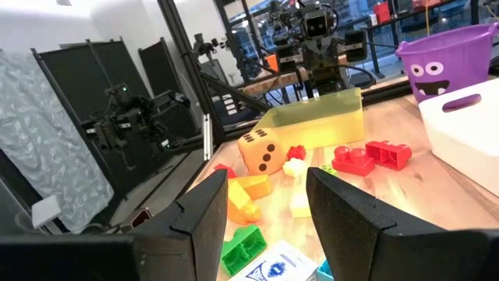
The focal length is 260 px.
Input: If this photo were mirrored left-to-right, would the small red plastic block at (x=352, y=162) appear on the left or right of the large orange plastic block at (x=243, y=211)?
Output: Left.
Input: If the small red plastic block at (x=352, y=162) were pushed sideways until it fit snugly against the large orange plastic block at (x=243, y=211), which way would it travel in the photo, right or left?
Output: Left.
